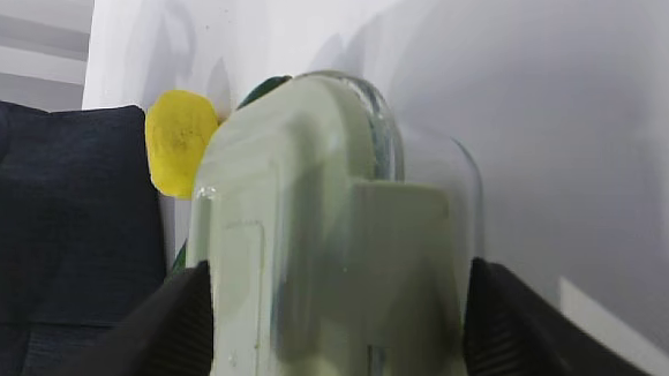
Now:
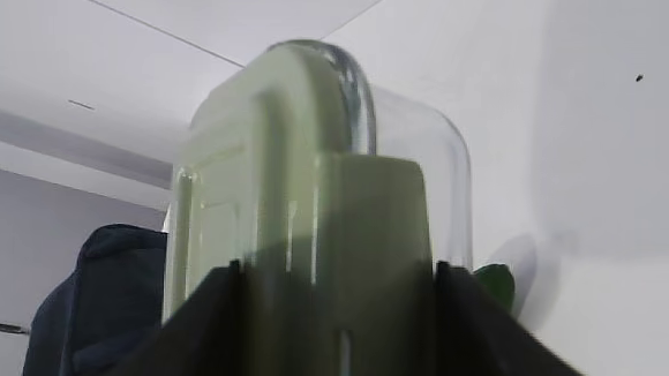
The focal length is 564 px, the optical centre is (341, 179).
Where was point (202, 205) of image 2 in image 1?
moved
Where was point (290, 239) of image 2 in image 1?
moved
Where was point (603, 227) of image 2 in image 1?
[402, 7]
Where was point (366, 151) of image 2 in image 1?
moved
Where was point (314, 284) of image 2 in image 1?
moved
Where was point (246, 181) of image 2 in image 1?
moved
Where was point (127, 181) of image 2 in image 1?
[57, 59]
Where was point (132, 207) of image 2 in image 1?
[70, 87]
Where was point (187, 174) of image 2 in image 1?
moved
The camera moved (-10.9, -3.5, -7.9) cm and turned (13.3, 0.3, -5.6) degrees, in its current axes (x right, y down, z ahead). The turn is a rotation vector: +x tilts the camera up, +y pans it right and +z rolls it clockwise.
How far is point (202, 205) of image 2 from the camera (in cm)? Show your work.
In image 1: it moved, so can't triangulate
Estimated depth: about 15.1 cm
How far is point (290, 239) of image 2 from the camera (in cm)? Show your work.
In image 1: it moved, so can't triangulate
Estimated depth: about 10.7 cm
